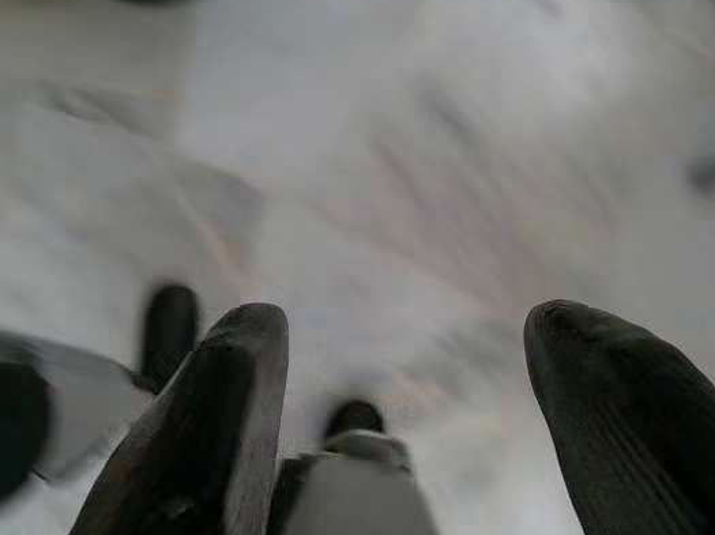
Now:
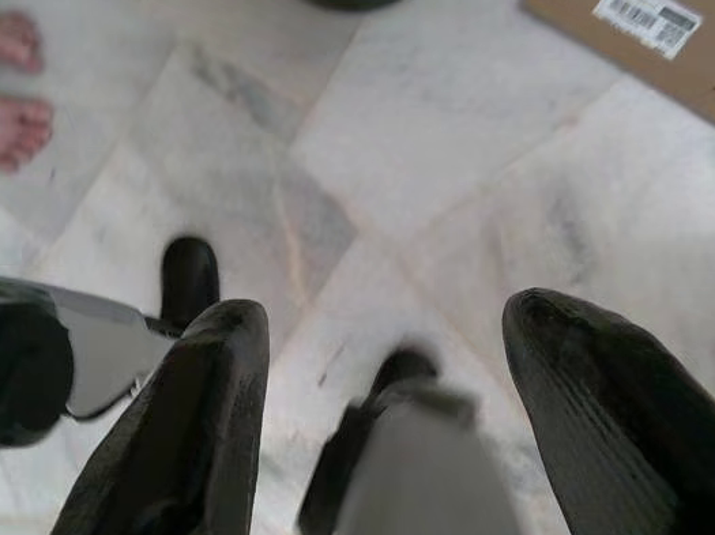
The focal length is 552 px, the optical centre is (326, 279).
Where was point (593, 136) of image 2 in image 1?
[437, 34]
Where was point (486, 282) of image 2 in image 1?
[399, 195]
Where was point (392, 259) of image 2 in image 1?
[306, 208]
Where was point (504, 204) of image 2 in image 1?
[386, 121]
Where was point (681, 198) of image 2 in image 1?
[532, 59]
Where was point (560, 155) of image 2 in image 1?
[416, 60]
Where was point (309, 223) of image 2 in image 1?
[217, 206]
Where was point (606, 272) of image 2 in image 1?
[497, 146]
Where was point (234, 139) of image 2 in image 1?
[117, 156]
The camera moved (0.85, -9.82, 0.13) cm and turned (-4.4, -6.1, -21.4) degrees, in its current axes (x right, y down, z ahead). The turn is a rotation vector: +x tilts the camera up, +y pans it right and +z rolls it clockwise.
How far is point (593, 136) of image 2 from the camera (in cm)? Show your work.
In image 1: (437, 34)
Lens distortion: small
With the camera's turn undone = (437, 34) rotated by (4.4, 6.1, 21.4) degrees = (601, 46)
Parallax in y = 46 - 136 = -90 px
Pixels from centre = 46 - 279 = -233 px
Depth = (focal length * move down - pixels from centre * move ahead) / parallax = (552 * (-9.82) - (-233) * 0.13) / (-90) = (-5420.64 - (-30.29)) / (-90) = -5390.35 / (-90) = 59.9 cm
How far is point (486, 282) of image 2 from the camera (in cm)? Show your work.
In image 1: (399, 195)
Lens distortion: small
With the camera's turn undone = (399, 195) rotated by (4.4, 6.1, 21.4) degrees = (495, 194)
Parallax in y = 194 - 282 = -88 px
Pixels from centre = 194 - 279 = -85 px
Depth = (focal length * move down - pixels from centre * move ahead) / parallax = (552 * (-9.82) - (-85) * 0.13) / (-88) = (-5420.64 - (-11.05)) / (-88) = -5409.59 / (-88) = 61.5 cm
